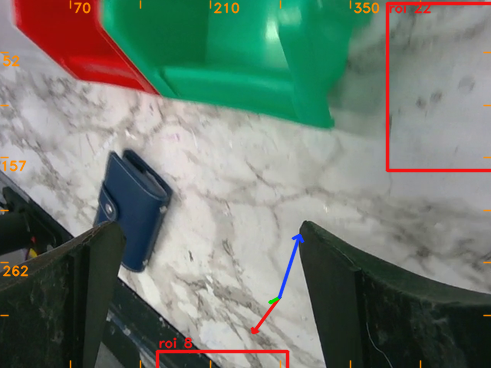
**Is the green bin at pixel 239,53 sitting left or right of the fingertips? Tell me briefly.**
From what I can see, right.

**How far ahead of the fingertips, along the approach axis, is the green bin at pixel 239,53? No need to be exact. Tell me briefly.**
About 127 mm along the axis.

